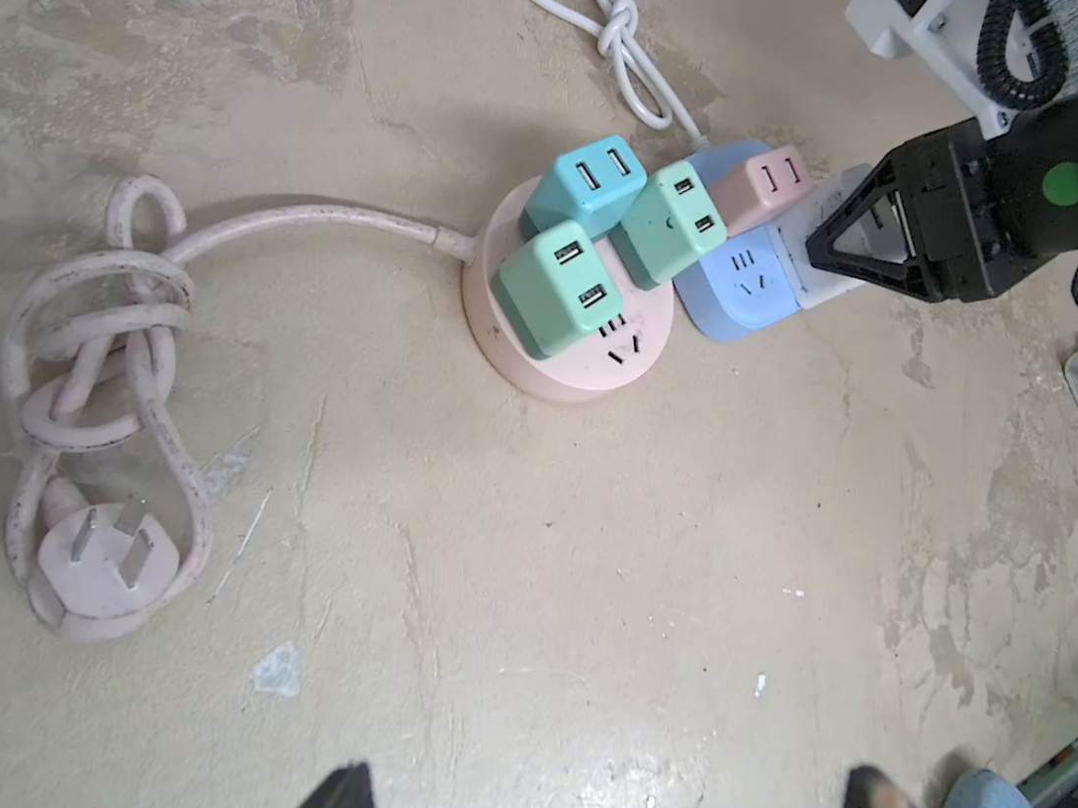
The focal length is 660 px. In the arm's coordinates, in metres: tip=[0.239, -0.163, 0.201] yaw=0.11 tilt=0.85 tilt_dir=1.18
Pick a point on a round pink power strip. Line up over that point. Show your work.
Round pink power strip: at (617, 355)
Going straight down, the gripper lands at: (362, 608)
Error right in the image ≈ 0.101 m
Error up in the image ≈ 0.101 m
Image right, in the arm's axes = (cos(yaw), sin(yaw)) = (cos(0.11), sin(0.11)) = (0.994, 0.110)
Image up, in the arm's axes = (-sin(yaw), cos(yaw)) = (-0.110, 0.994)
Move = error right · image right + error up · image up = 0.101 · (0.994, 0.110) + 0.101 · (-0.110, 0.994) = (0.089, 0.112) m
Target = tip + move = (0.239, -0.163) + (0.089, 0.112) = (0.328, -0.051) m
Distance to move = √(0.089² + 0.112²) = 0.143 m
Lined up to begin with (within 0.02 m)? 0.143 ≥ 0.02, so no
